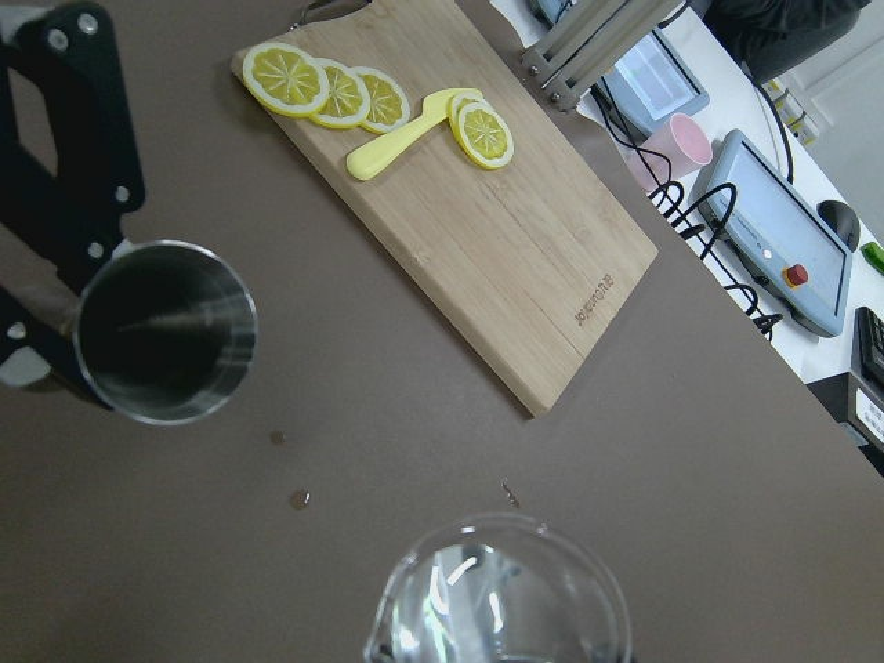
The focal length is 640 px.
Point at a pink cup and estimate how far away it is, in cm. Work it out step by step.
Position in the image: (680, 138)
Edges: (653, 133), (683, 174)
Apparent span = √((683 - 653)² + (174 - 133)²) = 51 px
Physical span ≈ 6.5 cm
Depth = focal length × physical span / apparent span = 640 × 6.5 / 51 = 81.6 cm
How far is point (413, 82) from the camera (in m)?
0.508
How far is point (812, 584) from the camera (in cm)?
57.5
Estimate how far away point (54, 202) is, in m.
0.157
